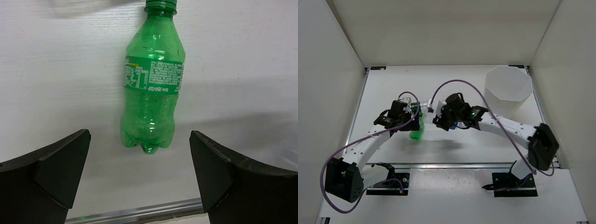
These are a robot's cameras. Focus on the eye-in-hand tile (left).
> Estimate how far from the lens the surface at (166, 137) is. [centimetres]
20.3 centimetres
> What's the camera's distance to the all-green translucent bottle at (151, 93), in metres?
0.173 metres
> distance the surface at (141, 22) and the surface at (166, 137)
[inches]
5.2 inches
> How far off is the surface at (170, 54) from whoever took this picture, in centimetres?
16.6 centimetres
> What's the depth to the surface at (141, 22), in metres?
0.205 metres
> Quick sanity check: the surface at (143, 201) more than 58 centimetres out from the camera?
no
